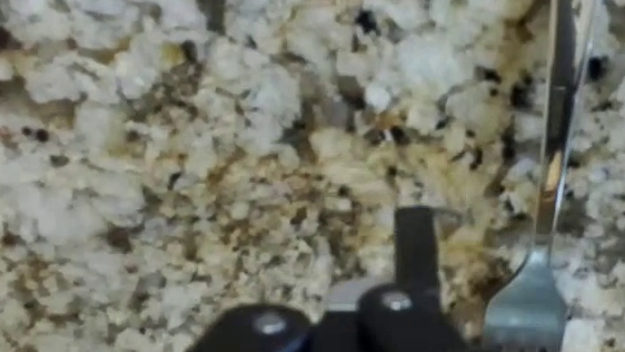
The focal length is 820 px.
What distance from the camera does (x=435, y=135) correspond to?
21.6cm

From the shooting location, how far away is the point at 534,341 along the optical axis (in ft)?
0.760

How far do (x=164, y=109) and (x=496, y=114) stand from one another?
3.50 inches

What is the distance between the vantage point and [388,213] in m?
0.228

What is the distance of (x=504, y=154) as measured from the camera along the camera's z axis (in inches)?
8.46

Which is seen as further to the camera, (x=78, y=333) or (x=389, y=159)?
(x=78, y=333)

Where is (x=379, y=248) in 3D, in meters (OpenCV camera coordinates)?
(0.019, 0.021, 0.233)

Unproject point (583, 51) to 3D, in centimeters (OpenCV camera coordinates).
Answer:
(6.8, -3.1, 19.9)

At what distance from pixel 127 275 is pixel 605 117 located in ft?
0.476

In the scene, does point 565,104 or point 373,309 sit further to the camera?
point 565,104

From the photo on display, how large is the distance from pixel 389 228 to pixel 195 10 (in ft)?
0.256

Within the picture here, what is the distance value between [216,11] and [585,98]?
0.097m

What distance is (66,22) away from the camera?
220 millimetres

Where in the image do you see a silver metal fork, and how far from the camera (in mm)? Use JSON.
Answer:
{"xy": [571, 58], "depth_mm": 200}

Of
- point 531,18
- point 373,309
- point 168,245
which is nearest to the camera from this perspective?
point 373,309

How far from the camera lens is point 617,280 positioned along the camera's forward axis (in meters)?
0.225

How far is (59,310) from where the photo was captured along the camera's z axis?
259 mm

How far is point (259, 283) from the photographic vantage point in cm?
24.4
